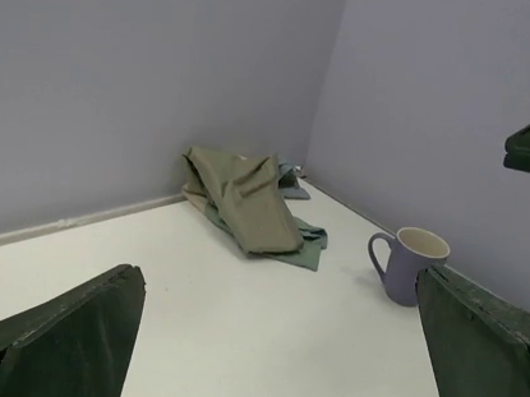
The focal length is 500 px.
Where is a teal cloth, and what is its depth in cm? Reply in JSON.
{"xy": [316, 238], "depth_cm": 87.0}
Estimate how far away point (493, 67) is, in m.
0.81
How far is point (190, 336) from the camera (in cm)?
61.0
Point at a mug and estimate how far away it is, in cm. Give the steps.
Position in the image: (418, 250)
Endpoints: (383, 285), (422, 228)
Span in the image = √((422 - 383)² + (285 - 228)²) = 69 px
Actual span ≈ 10.8 cm
Depth = focal length × actual span / span in the image = 500 × 10.8 / 69 = 78.3 cm
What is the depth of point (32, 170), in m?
0.69
